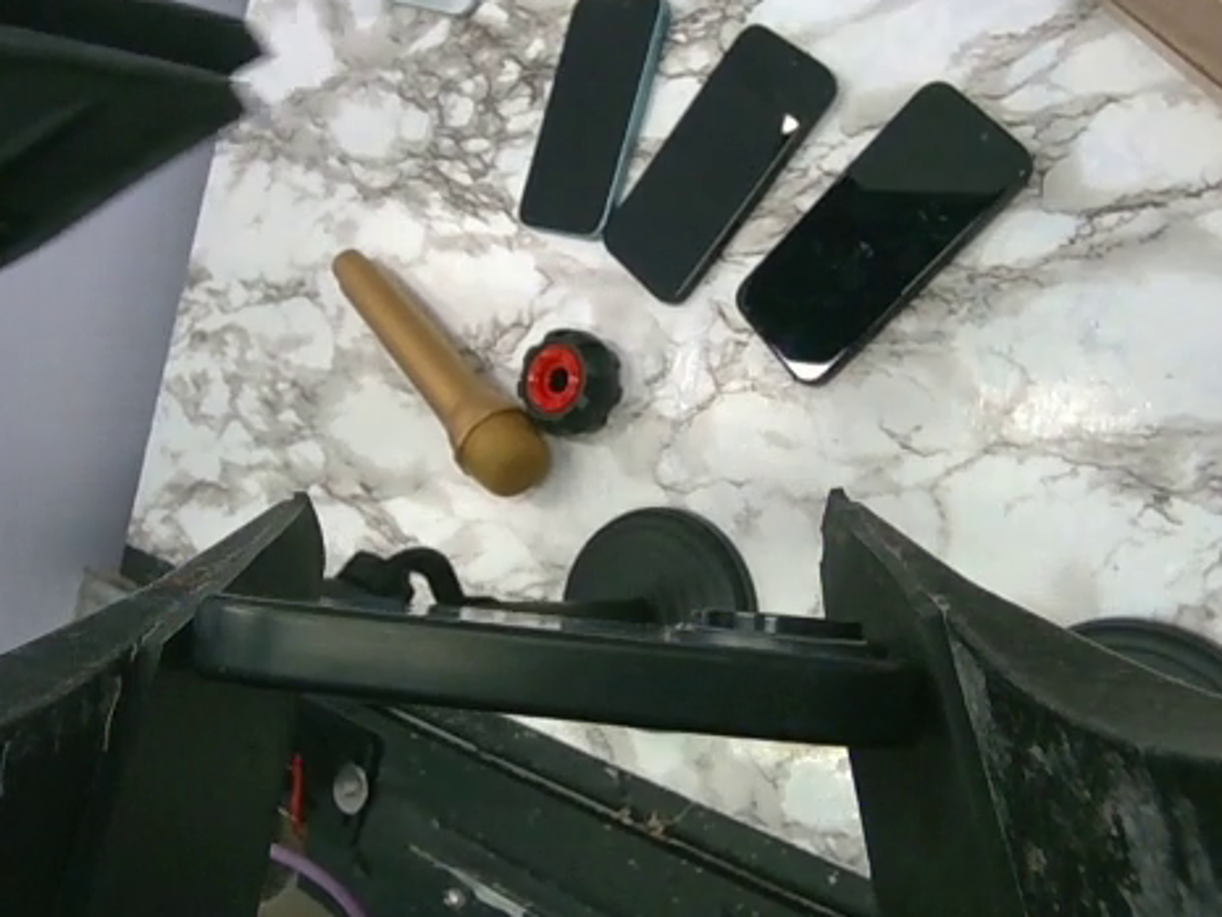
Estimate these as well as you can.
To stack the marble @ x=1165, y=405 on top of the black phone @ x=942, y=169, which way across the picture must the marble @ x=1165, y=405 be moved, left or right?
left

Pulling the marble @ x=1165, y=405 to centre it in the picture: is the leading edge its left or right side?
left

With a dark bar growing down from the image's top, would the marble @ x=1165, y=405 stay uncovered longer than the black phone @ x=942, y=169?
yes

